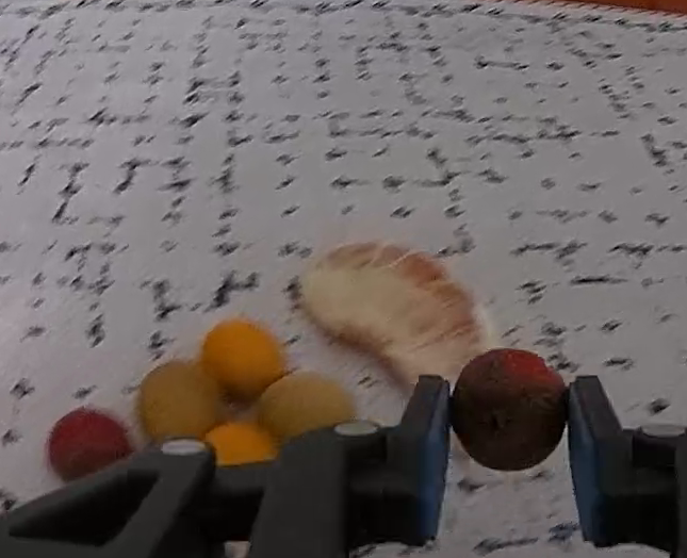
- Tell me the distance between the camera and the dark red fruit seen at (509, 409).
- About 0.143 meters
- Taking depth into account, what's the distance between the point at (483, 333) and the dark red fruit seen at (509, 409)?
- About 0.101 meters
- what is distance between the point at (674, 212) and the point at (94, 229)
- About 0.243 meters
- how much further is the point at (327, 60) than the point at (674, 212) from the cam
- About 0.096 meters
- From the camera, how far is the point at (483, 333)?
- About 0.244 meters
- In three-dimensional space, how far apart are the point at (386, 226) and the point at (150, 154)?
- About 0.113 meters
